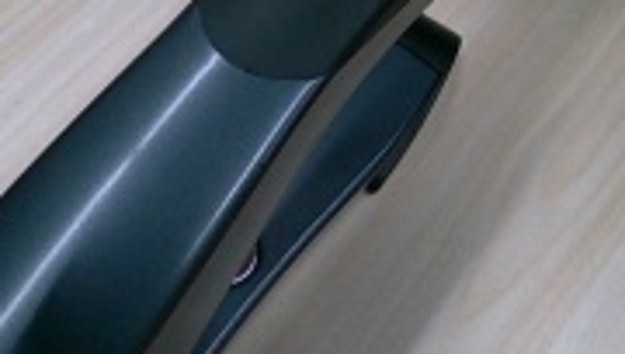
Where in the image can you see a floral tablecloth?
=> not in this picture
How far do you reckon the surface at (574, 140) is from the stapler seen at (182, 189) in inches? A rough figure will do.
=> 6 in
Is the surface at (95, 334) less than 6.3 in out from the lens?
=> yep
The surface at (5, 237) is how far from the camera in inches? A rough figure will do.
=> 4 in
